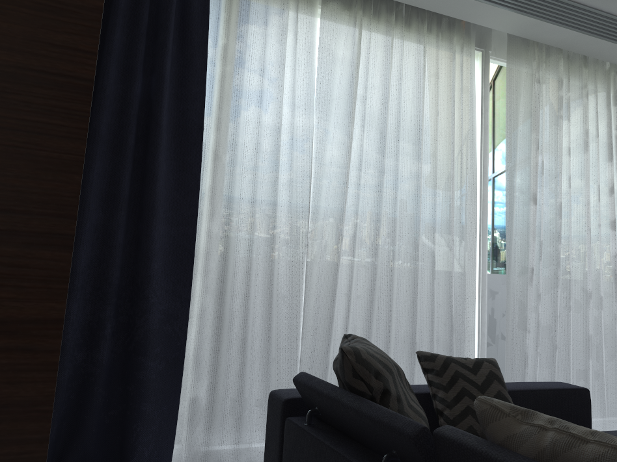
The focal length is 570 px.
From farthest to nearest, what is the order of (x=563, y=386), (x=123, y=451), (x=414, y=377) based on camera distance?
(x=414, y=377), (x=563, y=386), (x=123, y=451)

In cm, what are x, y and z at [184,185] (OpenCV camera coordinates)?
(-59, -22, 272)

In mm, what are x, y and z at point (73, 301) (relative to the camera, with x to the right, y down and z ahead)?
(-984, 292, 2454)

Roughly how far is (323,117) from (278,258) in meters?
0.80

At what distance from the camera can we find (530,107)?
11.9ft

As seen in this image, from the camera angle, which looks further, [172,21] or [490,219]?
[490,219]

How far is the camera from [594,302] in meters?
3.79

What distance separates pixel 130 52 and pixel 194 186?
2.25 feet

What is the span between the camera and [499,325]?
372 centimetres

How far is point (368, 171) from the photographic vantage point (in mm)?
3227

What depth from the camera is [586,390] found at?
2881mm

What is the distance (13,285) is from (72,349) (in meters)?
1.65

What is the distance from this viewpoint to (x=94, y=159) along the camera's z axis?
98.8 inches

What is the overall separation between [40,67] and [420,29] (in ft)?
9.13

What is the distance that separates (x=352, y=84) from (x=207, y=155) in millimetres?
907

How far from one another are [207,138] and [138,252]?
642mm

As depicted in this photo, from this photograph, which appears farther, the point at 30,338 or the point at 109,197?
the point at 109,197

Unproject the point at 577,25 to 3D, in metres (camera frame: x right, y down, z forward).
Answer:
(1.62, -1.24, 3.34)

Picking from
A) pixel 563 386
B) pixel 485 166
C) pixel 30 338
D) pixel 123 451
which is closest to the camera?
pixel 30 338

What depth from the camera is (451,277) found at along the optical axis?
3330mm

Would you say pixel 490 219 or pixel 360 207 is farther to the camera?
pixel 490 219

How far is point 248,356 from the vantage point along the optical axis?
2.88 meters

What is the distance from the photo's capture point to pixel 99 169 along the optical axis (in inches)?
99.9
